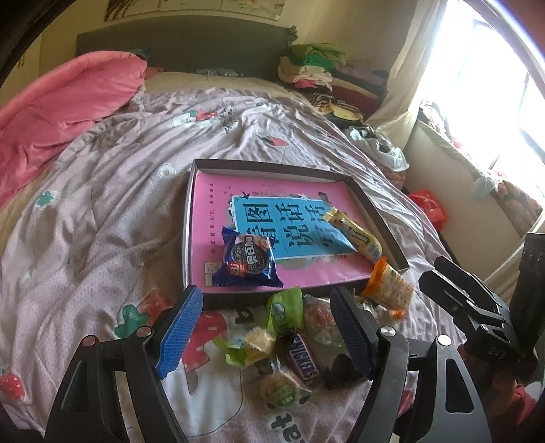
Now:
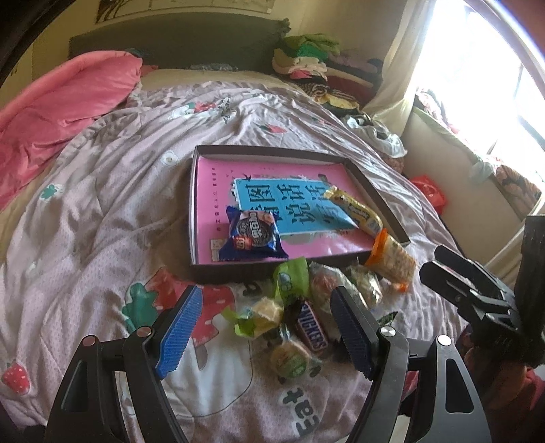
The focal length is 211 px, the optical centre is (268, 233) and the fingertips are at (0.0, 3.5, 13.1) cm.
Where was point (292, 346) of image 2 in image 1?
[282, 376]
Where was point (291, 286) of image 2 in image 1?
[284, 317]
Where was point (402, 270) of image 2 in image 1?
[399, 298]
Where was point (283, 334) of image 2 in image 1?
[274, 365]
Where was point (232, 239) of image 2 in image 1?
[226, 264]
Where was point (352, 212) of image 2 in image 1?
[352, 236]
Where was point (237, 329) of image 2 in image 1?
[228, 358]
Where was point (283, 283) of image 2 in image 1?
[276, 313]
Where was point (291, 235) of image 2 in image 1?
[288, 259]
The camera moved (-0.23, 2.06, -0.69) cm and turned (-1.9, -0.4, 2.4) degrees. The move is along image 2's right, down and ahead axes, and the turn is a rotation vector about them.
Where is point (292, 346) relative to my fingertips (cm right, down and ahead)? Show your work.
Same point in image 1: (282, 376)
Lens distortion: too large to triangulate
Estimated depth ~ 15.9 cm
Right of the camera ~ 2.0 cm
Down from the camera ~ 9.5 cm
From the fingertips = (right, down, depth) - fingertips = (2.0, 9.5, 15.9) - (0.0, 3.5, 13.1) = (2.0, 6.0, 2.8) cm
Would closing now pinch that exact spot? no
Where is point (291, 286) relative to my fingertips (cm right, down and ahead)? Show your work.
Same point in image 1: (284, 317)
Lens distortion: too large to triangulate
Estimated depth ~ 19.4 cm
Right of the camera ~ 2.2 cm
Down from the camera ~ 5.0 cm
From the fingertips = (right, down, depth) - fingertips = (2.2, 5.0, 19.4) - (0.0, 3.5, 13.1) = (2.2, 1.5, 6.3) cm
Would closing now pinch that exact spot? no
